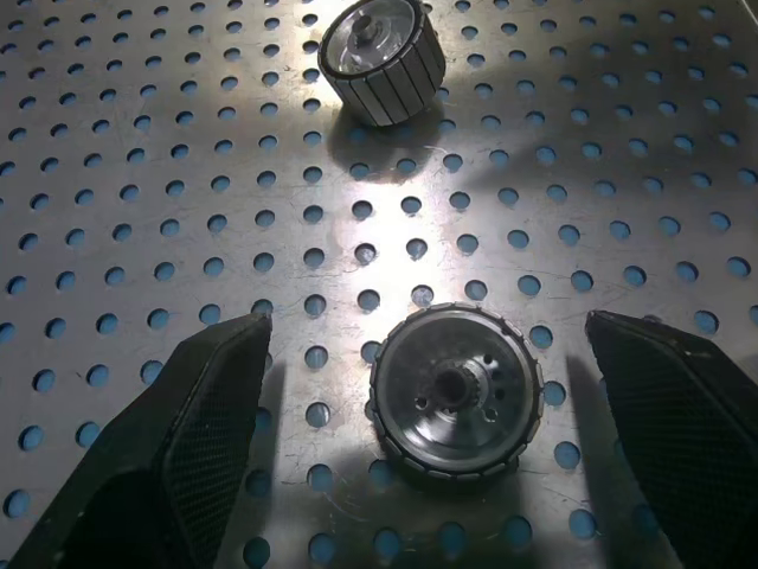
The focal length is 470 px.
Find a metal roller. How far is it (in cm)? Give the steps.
Pixel: (380, 53)
Edges: (336, 91), (432, 27)
Span in the image = sqrt((432 - 336)^2 + (91 - 27)^2) = 115 px
Actual span ≈ 3.3 cm
Distance = focal length * actual span / span in the image = 470 * 3.3 / 115 = 13.5 cm
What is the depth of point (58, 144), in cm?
15.5
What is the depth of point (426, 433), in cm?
9.2
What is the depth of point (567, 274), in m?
0.125
